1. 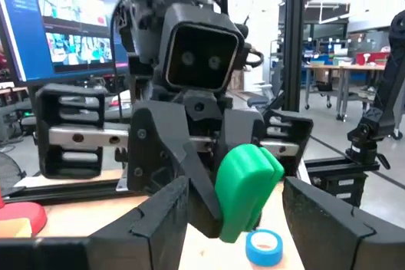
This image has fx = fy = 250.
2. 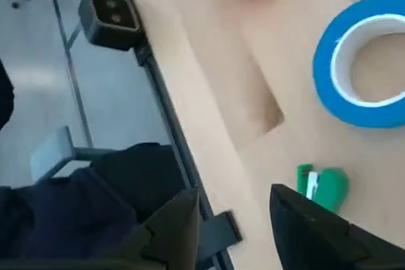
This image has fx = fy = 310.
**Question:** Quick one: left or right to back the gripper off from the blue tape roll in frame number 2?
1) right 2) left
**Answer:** 2) left

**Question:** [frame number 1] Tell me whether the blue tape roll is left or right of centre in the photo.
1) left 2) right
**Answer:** 2) right

